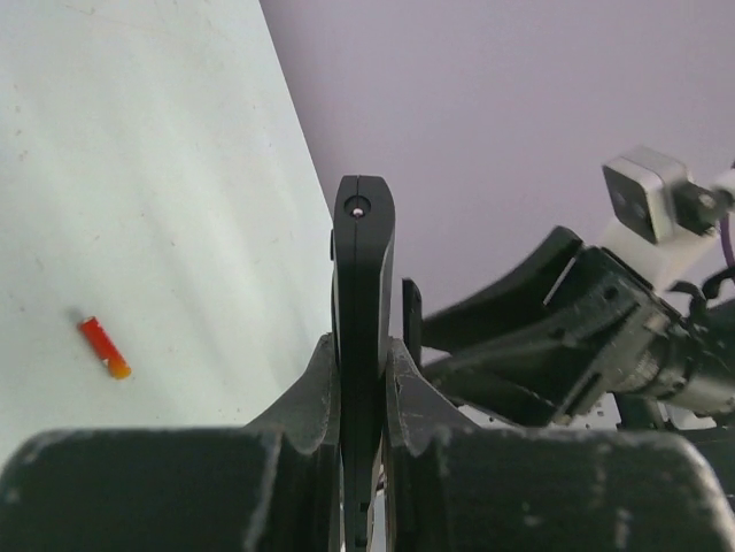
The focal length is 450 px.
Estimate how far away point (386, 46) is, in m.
0.695
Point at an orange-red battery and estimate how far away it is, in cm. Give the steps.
Pixel: (90, 328)
Edge pixels: (85, 320), (124, 377)
Size in the image = √((124 − 85)² + (377 − 320)²) = 69 px
Real size ≈ 4.3 cm
Distance from the camera = focal length × real size / size in the image = 450 × 4.3 / 69 = 28.0 cm
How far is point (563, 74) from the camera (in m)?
0.650
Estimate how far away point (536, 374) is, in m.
0.249
